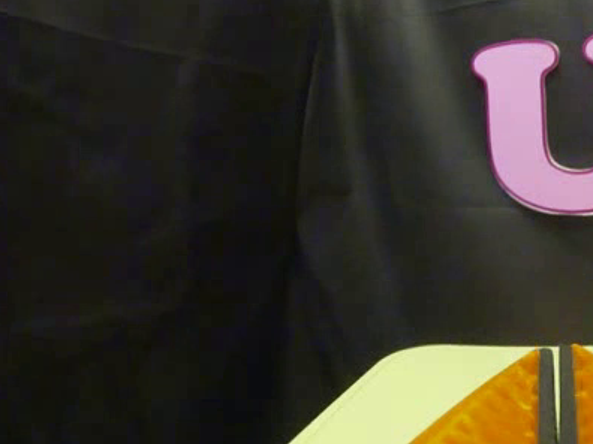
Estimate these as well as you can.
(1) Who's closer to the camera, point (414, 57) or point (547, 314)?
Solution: point (547, 314)
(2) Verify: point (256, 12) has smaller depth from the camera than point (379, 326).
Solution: Yes.
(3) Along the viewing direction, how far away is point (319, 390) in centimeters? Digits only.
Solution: 96.8
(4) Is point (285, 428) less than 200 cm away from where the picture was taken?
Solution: Yes.
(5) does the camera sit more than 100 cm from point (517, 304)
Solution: No.
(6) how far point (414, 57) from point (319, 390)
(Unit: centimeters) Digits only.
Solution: 76.3
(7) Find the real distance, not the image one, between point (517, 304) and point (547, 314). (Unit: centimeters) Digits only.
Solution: 5.2
